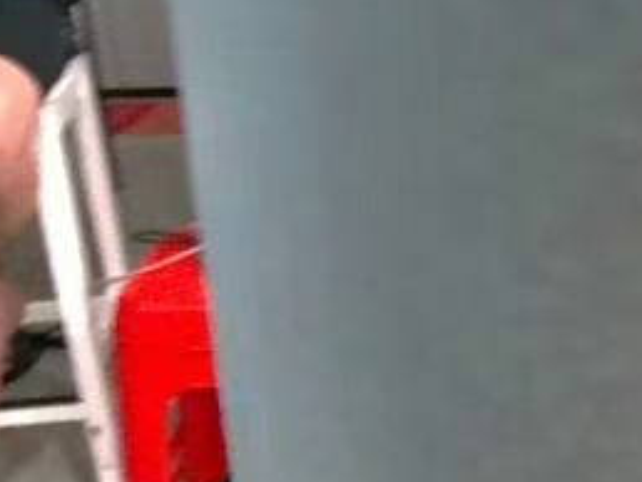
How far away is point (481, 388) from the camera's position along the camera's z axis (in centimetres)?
4.8

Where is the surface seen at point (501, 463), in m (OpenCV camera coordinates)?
(0.009, 0.011, 0.048)

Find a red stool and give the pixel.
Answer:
(167,386)

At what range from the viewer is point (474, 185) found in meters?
0.045

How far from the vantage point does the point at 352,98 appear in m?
0.047

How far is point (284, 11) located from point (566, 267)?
1.8cm

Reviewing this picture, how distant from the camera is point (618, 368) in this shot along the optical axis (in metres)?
0.045

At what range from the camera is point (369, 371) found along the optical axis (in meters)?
0.050

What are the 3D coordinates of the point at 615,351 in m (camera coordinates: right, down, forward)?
(0.014, 0.005, 0.045)

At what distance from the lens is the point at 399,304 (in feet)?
0.160

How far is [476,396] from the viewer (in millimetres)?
48

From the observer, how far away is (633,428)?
0.046m
